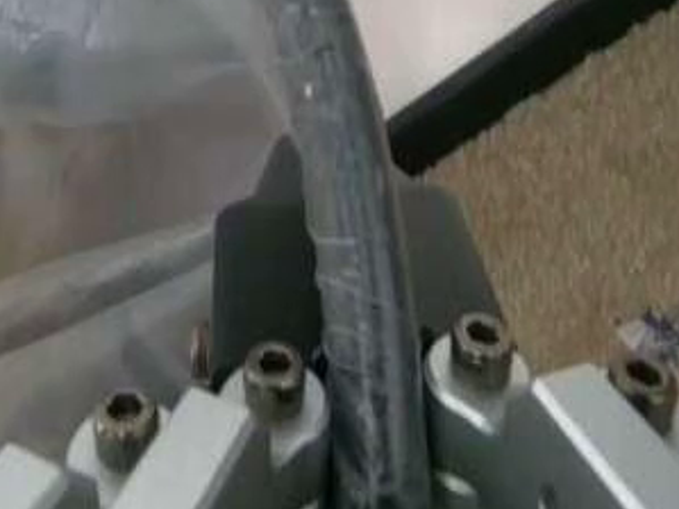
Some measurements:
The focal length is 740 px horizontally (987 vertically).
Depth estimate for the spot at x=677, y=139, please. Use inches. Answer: Maybe 18.5 in.
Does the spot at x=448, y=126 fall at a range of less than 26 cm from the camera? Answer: Nope
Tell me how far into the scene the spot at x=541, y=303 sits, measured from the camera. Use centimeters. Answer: Around 47.7 cm.
